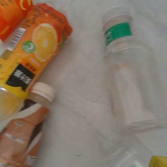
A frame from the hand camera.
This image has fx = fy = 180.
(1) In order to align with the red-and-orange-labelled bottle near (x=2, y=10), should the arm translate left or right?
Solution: Left.
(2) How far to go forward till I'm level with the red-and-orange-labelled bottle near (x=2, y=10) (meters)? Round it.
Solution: 0.20 meters.
